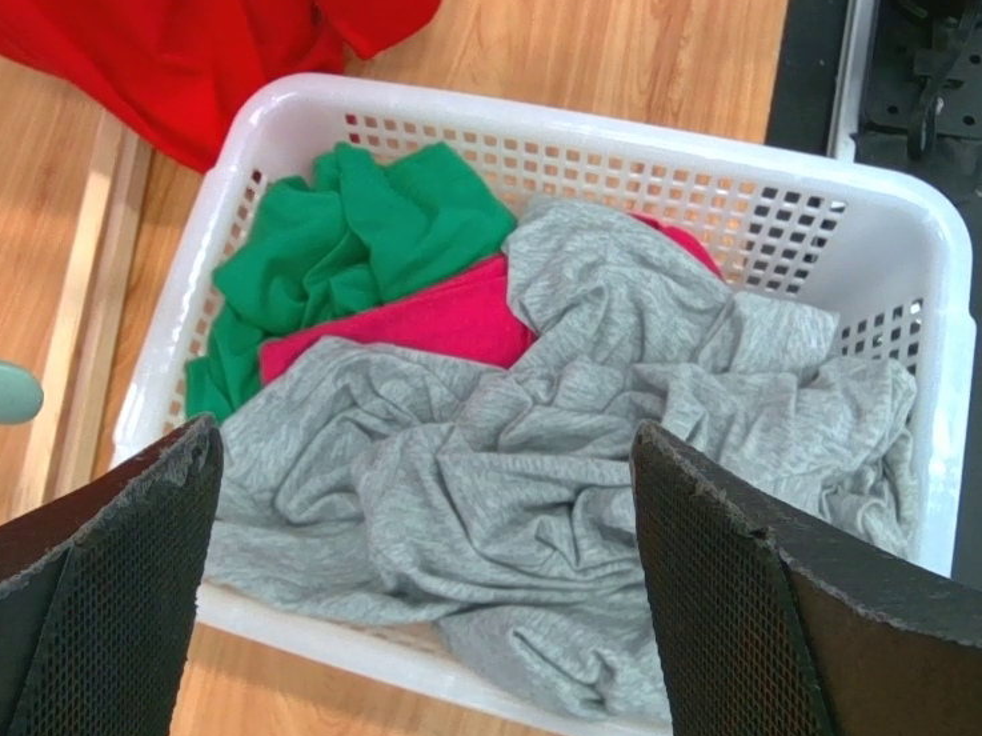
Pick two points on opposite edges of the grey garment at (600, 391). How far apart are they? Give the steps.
True size ≈ 22.0 cm
Endpoints: (491, 680), (660, 233)
Size in pixels = sqrt((660 - 491)^2 + (680 - 233)^2) = 478 px
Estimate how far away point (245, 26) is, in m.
0.475
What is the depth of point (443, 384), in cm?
40.0
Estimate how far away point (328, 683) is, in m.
0.450
